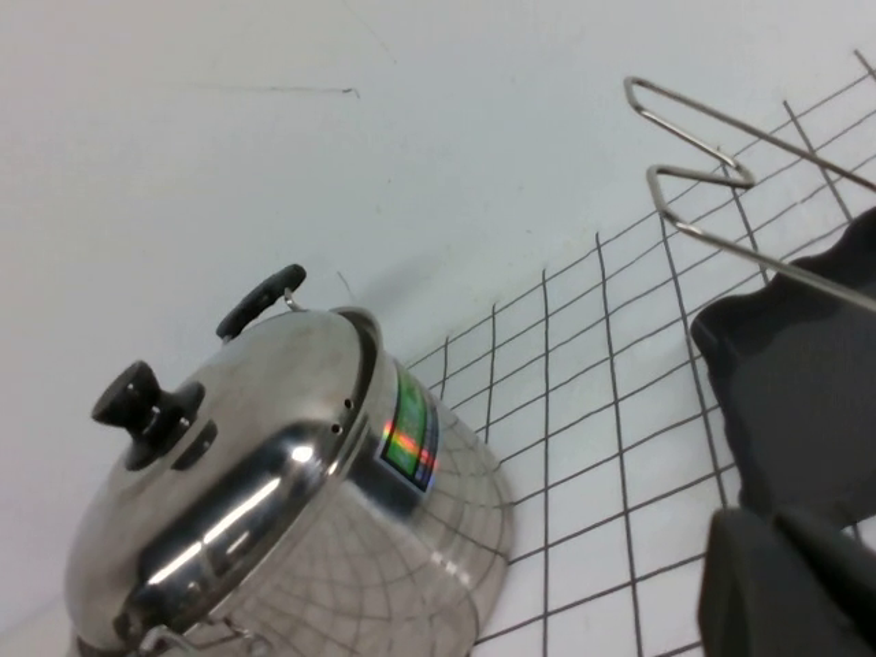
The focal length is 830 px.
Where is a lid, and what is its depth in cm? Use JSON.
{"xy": [248, 453], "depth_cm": 36.7}
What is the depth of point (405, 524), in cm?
39.0
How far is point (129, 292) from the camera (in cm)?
65.1
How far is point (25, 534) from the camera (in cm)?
84.3
